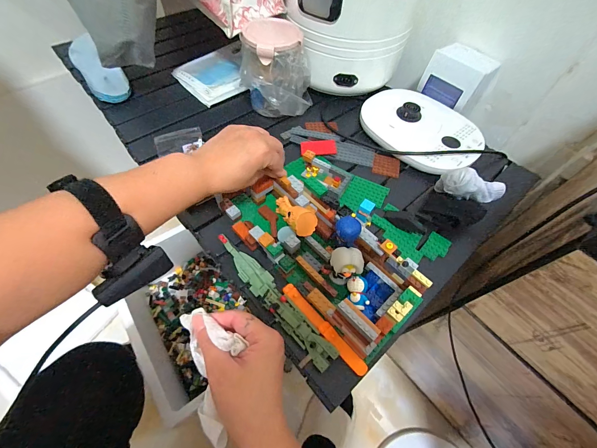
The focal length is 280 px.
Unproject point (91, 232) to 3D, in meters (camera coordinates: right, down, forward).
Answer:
(-0.165, 0.007, 0.222)

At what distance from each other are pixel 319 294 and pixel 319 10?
45.9cm

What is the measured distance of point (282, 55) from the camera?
1.496 ft

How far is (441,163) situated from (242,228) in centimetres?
35.3

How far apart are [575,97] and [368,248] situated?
1.754 ft

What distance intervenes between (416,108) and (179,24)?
0.646 metres

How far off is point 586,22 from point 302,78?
1.544ft

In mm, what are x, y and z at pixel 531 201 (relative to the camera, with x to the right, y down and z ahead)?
(363, -35, 433)

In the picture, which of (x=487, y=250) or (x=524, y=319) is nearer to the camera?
(x=524, y=319)

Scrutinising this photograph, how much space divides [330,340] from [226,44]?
2.293ft

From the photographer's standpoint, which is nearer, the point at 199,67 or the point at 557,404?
the point at 557,404

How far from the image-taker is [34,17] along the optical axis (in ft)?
2.420

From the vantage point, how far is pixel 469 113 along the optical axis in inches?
25.07

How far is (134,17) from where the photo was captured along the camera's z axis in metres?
0.436

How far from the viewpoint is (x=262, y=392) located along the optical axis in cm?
22.9

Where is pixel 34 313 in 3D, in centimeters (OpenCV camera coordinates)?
(-19.6, 6.6, 20.8)

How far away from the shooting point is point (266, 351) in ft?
0.808

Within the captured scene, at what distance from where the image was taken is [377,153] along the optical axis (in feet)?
1.719

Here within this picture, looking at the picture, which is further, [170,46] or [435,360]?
[170,46]

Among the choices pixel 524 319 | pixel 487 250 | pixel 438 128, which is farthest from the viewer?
pixel 438 128

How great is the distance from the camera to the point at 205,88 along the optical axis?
580 mm

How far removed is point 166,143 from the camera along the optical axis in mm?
506

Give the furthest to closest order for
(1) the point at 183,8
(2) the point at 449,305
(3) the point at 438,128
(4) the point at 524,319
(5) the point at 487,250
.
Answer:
(1) the point at 183,8, (3) the point at 438,128, (2) the point at 449,305, (5) the point at 487,250, (4) the point at 524,319
